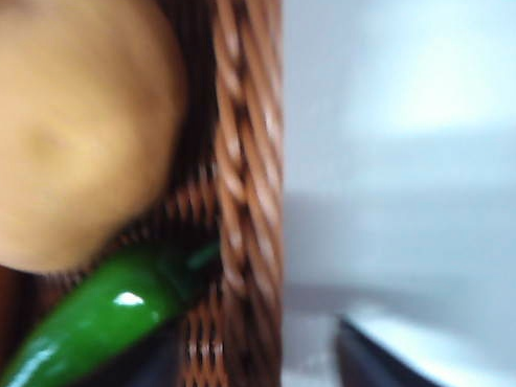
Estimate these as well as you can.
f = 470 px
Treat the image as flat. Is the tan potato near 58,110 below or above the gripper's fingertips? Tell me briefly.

The tan potato near 58,110 appears above the gripper's fingertips in the image.

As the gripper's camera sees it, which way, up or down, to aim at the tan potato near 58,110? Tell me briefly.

Move up in the image.

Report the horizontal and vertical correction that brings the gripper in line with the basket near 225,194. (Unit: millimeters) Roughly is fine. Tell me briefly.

I'd say 9 millimeters to the left and 41 millimeters up.

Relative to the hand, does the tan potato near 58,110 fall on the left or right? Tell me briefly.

The tan potato near 58,110? left.

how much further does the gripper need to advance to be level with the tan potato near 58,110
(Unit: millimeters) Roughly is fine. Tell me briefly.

Something like 13 millimeters.

